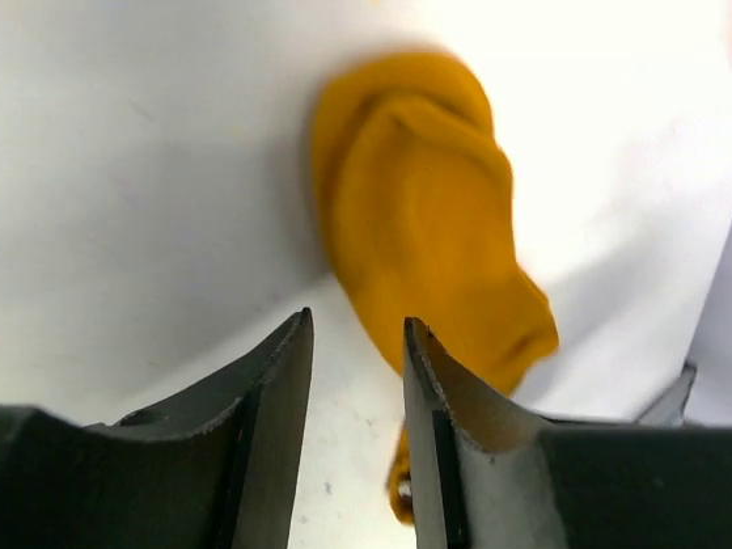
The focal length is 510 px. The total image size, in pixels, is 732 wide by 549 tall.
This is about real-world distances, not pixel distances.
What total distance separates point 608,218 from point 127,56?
0.874 feet

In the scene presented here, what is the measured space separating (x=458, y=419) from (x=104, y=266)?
0.096m

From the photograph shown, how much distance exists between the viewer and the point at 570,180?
251 mm

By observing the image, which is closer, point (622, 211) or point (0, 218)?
point (0, 218)

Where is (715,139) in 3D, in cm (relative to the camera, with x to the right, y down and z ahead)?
(25.0, -9.7, 35.6)

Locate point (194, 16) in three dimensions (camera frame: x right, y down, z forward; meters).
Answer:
(-0.040, -0.060, 0.117)

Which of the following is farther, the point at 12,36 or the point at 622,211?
the point at 622,211

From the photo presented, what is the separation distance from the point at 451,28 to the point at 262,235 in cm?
9.2

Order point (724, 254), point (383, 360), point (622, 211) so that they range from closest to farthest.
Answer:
point (383, 360), point (622, 211), point (724, 254)

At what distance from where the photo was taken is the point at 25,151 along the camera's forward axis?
0.108m

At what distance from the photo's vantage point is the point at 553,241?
264 millimetres

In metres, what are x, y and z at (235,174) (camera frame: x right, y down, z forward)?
(-0.035, -0.027, 0.139)

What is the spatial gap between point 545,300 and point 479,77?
0.370 ft

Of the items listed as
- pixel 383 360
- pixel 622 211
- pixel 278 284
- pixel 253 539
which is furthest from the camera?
pixel 622 211

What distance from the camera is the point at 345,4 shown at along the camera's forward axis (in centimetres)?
14.0

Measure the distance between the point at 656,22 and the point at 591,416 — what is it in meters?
0.294

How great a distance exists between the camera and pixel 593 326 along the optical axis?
1.124 feet

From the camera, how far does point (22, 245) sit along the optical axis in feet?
0.375

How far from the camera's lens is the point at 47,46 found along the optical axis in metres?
0.103

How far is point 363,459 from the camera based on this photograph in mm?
230

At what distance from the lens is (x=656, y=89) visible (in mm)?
272

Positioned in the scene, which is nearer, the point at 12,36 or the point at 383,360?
the point at 12,36

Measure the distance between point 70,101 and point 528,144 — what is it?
0.568ft
